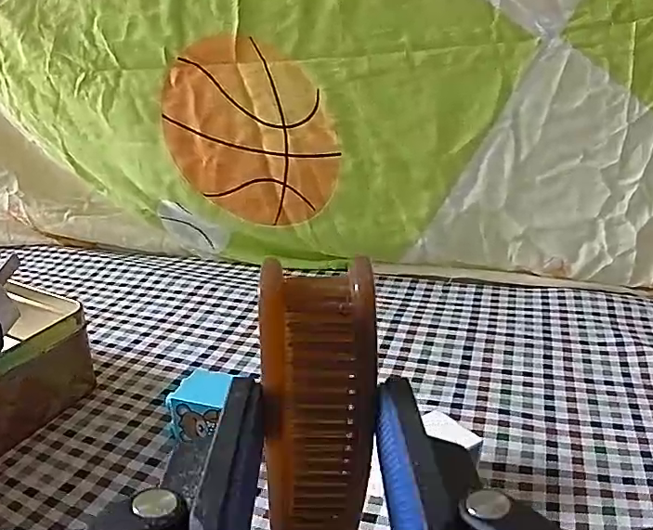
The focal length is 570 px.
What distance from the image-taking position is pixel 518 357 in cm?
36.1

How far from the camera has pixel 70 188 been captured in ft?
1.732

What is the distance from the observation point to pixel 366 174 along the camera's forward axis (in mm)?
447

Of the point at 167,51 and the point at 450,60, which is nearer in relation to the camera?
the point at 450,60

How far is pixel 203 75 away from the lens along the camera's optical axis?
1.449 feet

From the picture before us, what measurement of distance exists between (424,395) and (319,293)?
22.9 centimetres

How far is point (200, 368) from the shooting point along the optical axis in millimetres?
355

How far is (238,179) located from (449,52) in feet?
0.651

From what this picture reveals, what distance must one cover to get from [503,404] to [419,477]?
249mm

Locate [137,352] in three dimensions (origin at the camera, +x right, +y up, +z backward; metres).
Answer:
(-0.128, -0.060, -0.369)

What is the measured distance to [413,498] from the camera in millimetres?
81

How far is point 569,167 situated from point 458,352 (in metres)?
0.175

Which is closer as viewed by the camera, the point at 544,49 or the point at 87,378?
the point at 87,378

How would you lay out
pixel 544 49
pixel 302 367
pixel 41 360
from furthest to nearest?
pixel 544 49 > pixel 41 360 > pixel 302 367

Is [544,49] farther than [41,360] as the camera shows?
Yes

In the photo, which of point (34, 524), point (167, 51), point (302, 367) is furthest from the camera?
point (167, 51)

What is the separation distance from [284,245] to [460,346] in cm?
18.6

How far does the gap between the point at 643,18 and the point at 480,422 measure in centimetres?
33.0

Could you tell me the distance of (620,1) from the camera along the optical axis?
1.200ft

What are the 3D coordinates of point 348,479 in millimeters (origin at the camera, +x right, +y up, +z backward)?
(5, -45, -114)

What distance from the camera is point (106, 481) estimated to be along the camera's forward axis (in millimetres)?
246

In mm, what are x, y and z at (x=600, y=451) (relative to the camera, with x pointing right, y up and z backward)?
(144, -99, -265)

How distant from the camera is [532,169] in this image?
423 mm
